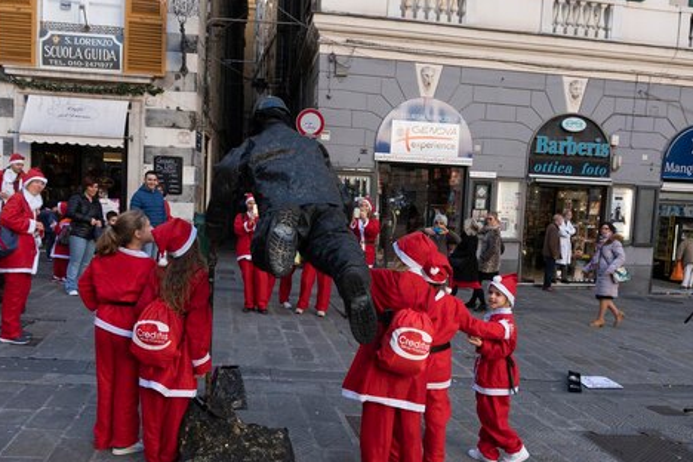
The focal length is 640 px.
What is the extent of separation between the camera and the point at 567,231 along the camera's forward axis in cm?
1405

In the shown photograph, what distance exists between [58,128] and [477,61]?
8.85 m

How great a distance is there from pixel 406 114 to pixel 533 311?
16.3 feet

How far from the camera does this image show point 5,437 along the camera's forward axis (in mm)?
4233

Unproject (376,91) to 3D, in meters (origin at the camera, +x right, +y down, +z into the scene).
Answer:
(0.63, -2.94, 13.49)

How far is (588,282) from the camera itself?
591 inches

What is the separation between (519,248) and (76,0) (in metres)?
10.9

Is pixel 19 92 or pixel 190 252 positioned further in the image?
pixel 19 92

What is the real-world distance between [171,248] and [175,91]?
34.7 ft

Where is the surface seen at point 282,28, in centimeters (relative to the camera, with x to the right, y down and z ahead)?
(-228, -713, 2262)

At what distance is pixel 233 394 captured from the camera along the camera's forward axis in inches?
157

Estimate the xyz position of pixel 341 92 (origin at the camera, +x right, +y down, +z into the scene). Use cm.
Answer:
(-11, -288, 1335)

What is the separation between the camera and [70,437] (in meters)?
4.33

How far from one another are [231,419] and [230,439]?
6.4 inches

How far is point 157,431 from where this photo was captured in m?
3.85

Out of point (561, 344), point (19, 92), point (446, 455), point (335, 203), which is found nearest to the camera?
point (335, 203)

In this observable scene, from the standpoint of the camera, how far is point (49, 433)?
4372mm

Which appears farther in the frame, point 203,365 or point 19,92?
point 19,92

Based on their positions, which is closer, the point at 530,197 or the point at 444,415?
the point at 444,415

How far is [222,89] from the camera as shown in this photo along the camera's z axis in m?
21.7

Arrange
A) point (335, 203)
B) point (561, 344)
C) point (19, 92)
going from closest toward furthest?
1. point (335, 203)
2. point (561, 344)
3. point (19, 92)

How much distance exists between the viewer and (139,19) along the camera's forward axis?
524 inches

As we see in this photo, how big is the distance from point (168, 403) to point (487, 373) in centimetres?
215
